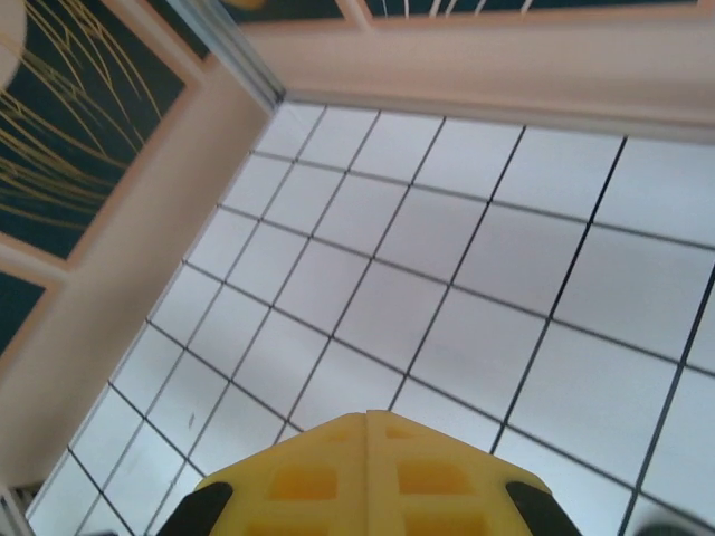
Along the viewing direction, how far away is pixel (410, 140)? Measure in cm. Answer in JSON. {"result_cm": 55.2}
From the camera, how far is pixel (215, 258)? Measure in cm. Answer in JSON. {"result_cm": 63.1}
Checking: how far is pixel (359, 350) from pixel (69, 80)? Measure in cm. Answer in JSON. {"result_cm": 49.0}
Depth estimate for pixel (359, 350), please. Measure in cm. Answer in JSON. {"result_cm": 46.5}
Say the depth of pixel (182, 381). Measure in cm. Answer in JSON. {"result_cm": 56.1}
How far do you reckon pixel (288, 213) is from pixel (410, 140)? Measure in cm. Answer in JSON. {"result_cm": 18.7}
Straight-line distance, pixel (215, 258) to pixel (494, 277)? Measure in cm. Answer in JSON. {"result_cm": 39.3}
